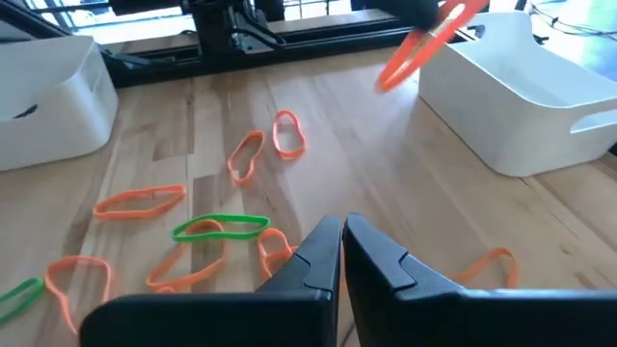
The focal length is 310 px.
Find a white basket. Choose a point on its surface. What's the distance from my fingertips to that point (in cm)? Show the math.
Where the fingertips would meet: at (345, 227), depth ≈ 10.9 cm
White basket: at (527, 106), depth ≈ 23.6 cm
Forward = object depth - fingertip depth = 23.6 - 10.9 = 12.7 cm
Right of the fingertips ≈ 15.2 cm
Down from the fingertips ≈ -7.0 cm
Total distance = sqrt(forward^2 + right^2 + down^2) = sqrt(12.7^2 + 15.2^2 + (-7.0)^2) = 21.0 cm
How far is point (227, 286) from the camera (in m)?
0.222
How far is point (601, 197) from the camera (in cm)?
26.9
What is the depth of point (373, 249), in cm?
7.6
